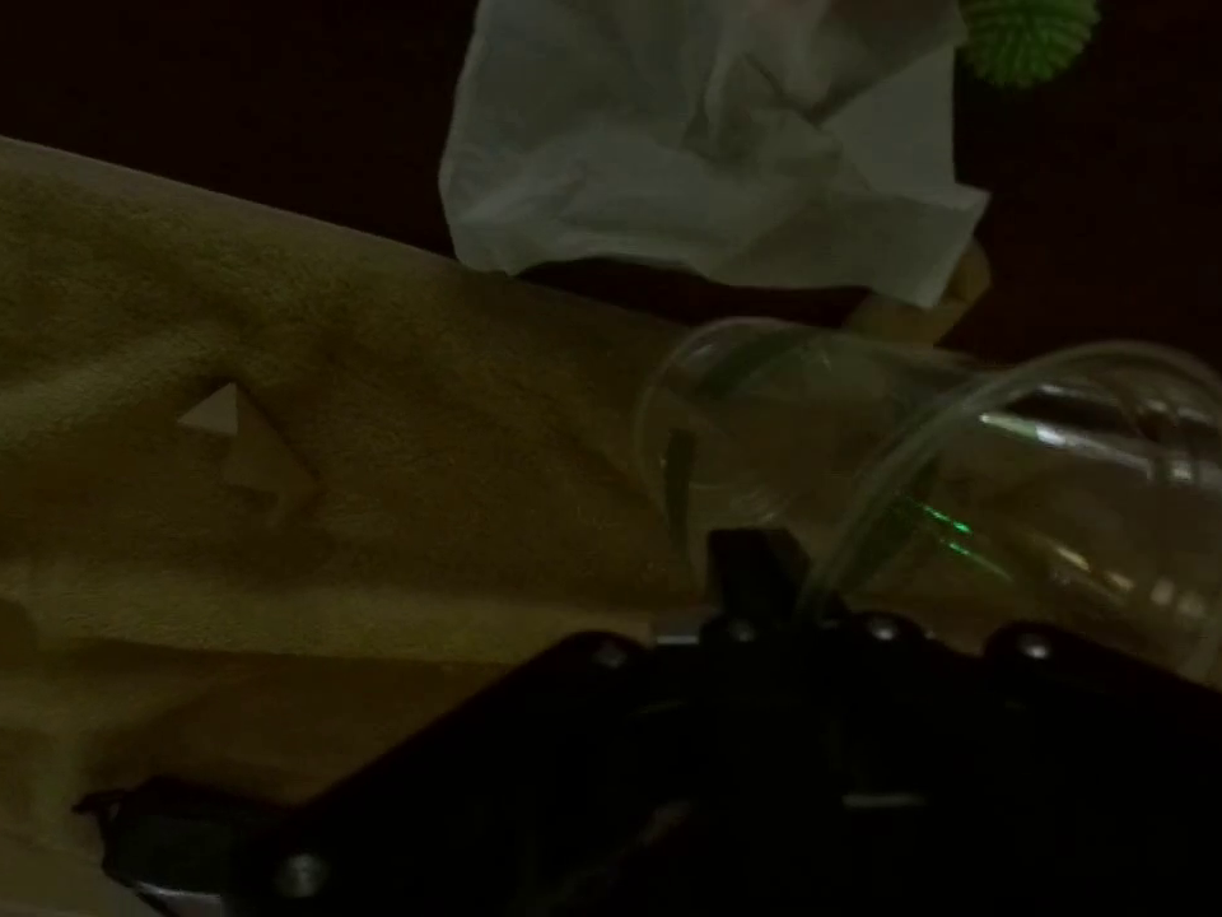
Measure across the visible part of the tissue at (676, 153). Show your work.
Physical size ≈ 16.5 cm
Edge pixels: (443, 153), (952, 153)
Size in the image = 952 - 443 = 509 px
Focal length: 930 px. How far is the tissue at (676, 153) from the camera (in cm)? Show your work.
Depth = focal length · physical size / size in the image = 930 · 16.5 / 509 = 30.1 cm
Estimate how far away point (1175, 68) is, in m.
0.296
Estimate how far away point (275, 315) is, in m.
0.371
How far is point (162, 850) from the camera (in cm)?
54.9
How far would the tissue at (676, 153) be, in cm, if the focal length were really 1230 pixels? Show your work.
Depth = focal length · physical size / size in the image = 1230 · 16.5 / 509 = 39.9 cm
